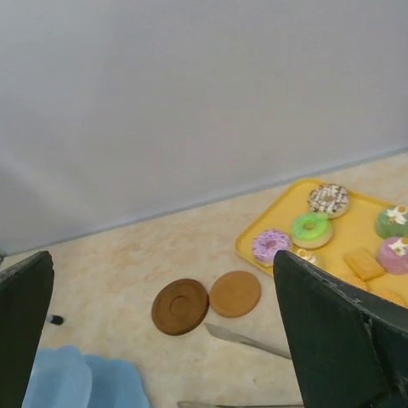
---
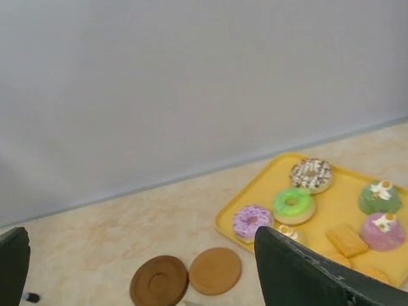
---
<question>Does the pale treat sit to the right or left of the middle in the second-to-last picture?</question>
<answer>right</answer>
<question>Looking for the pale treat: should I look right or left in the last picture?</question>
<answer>right</answer>
